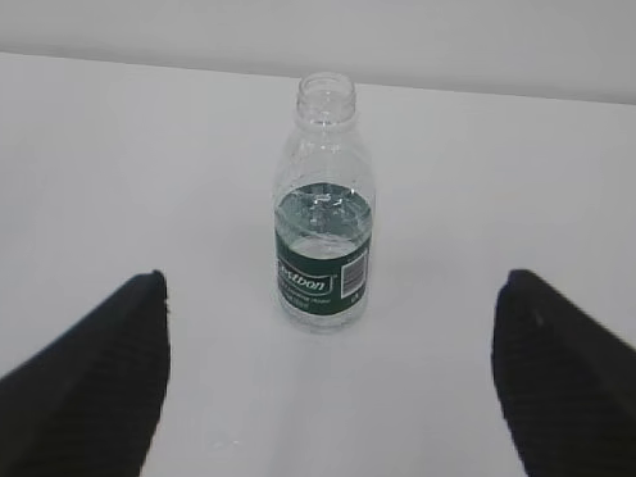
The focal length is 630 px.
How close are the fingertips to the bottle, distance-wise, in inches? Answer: 8.1 inches
